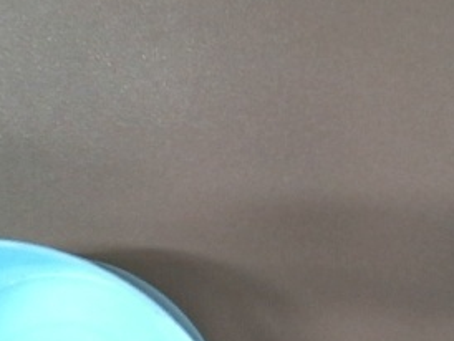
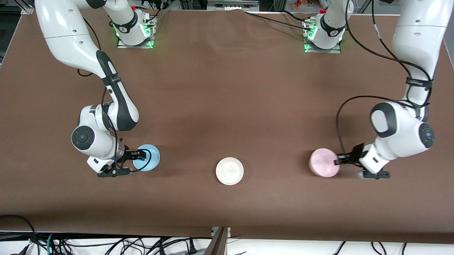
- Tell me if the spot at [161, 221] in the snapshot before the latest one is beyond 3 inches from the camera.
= Yep.
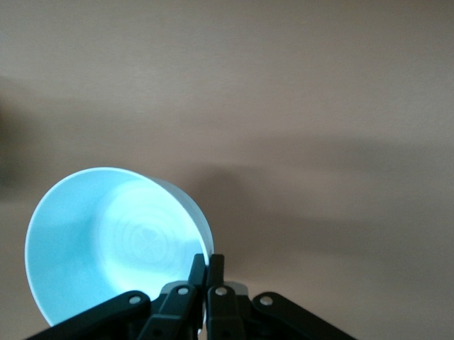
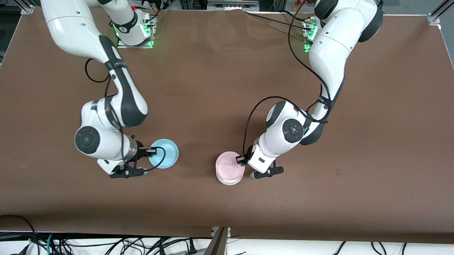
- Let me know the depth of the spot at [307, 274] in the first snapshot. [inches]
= 7.1
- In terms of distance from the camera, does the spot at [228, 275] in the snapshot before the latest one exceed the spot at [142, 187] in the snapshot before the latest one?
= Yep.
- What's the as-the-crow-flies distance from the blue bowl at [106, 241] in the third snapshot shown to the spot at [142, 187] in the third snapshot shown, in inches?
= 1.9
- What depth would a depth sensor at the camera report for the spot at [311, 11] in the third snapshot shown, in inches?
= 9.3
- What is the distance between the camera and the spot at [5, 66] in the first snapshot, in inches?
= 7.5
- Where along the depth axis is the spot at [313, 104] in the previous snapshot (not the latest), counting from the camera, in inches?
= 9.8
